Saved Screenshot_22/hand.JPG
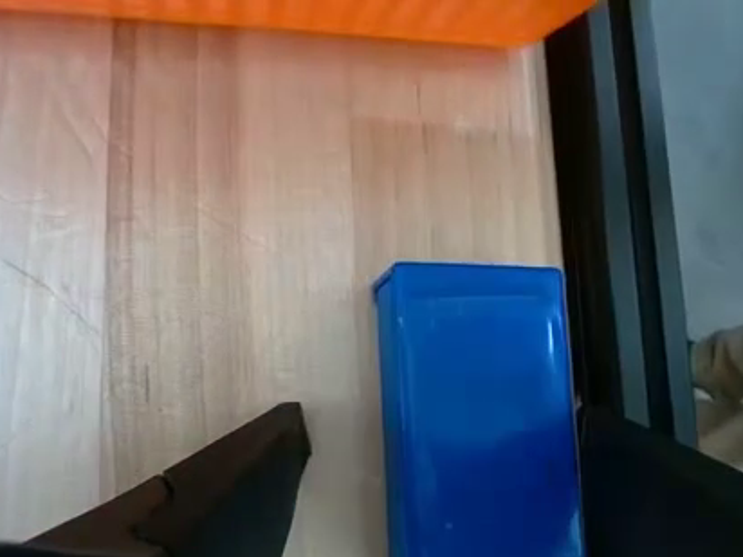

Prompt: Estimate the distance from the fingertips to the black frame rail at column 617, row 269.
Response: 5 cm

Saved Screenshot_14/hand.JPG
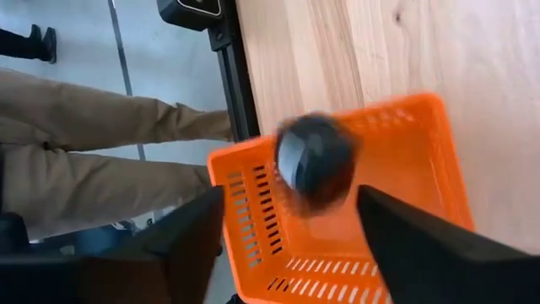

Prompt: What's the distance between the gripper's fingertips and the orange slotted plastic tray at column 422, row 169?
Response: 10 cm

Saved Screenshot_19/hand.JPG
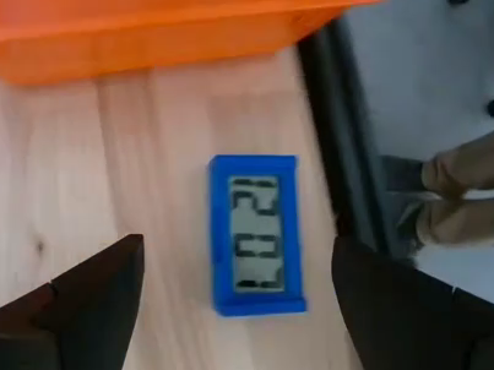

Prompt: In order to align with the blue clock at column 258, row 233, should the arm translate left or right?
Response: right

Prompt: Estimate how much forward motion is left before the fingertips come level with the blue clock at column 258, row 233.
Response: 5 cm

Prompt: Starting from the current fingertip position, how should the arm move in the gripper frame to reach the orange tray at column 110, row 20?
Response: left 4 cm / up 6 cm / forward 4 cm

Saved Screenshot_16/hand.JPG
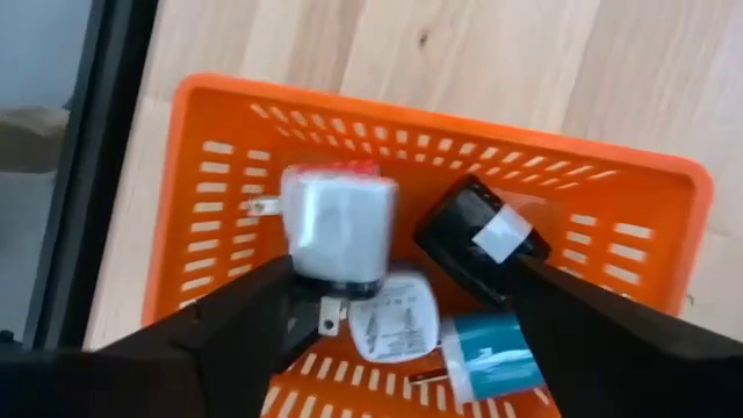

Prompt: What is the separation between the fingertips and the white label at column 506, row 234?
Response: 4 cm

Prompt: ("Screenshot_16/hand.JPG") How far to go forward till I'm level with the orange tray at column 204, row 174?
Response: 2 cm

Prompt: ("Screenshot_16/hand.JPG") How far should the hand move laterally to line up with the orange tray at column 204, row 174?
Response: left 6 cm

